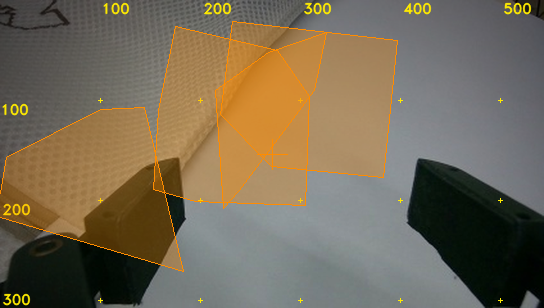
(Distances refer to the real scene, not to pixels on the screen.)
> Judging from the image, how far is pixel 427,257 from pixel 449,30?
22cm
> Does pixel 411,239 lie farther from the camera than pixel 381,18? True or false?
false
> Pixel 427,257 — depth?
15cm
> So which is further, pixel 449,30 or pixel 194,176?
pixel 449,30
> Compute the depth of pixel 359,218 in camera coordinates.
16cm
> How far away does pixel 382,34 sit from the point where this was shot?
24cm
